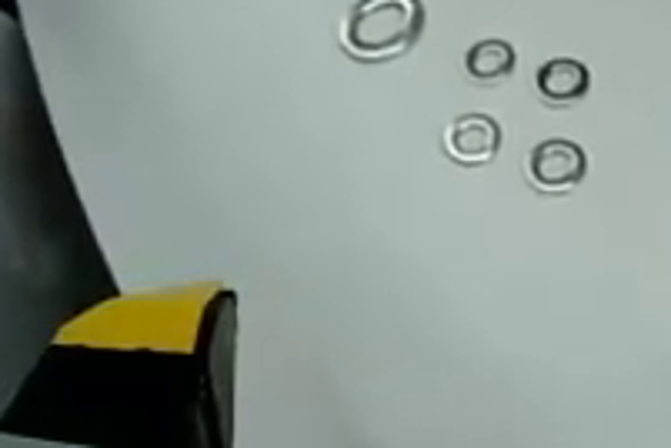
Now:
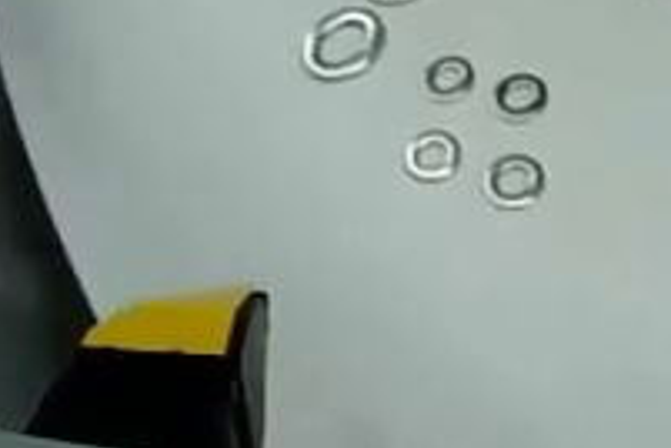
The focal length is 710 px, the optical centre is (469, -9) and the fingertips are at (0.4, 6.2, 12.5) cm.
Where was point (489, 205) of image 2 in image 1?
[529, 190]
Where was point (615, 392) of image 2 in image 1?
[648, 386]
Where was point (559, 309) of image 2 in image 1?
[595, 298]
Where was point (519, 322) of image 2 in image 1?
[555, 310]
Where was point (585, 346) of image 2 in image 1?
[620, 336]
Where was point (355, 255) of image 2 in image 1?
[390, 239]
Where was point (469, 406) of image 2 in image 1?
[501, 395]
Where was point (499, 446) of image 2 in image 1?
[529, 437]
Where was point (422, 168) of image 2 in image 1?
[461, 151]
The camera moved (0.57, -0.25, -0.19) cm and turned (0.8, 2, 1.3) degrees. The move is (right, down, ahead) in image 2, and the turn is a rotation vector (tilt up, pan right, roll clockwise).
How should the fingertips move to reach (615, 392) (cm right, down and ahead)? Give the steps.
Match in image 1: (648, 386)
Lens distortion: too large to triangulate
Estimated depth ≈ 16.9 cm
Right of the camera ≈ 4.0 cm
Down from the camera ≈ 10.9 cm
From the fingertips = (right, down, depth) - fingertips = (4.0, 10.9, 16.9) - (0.4, 6.2, 12.5) = (3.6, 4.7, 4.4) cm
Is that point where the fingertips would close? no
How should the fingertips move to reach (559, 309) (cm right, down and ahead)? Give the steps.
Match in image 1: (595, 298)
Lens distortion: too large to triangulate
Estimated depth ≈ 19.0 cm
Right of the camera ≈ 2.6 cm
Down from the camera ≈ 9.2 cm
From the fingertips = (right, down, depth) - fingertips = (2.6, 9.2, 19.0) - (0.4, 6.2, 12.5) = (2.2, 3.0, 6.5) cm
Is that point where the fingertips would close? no
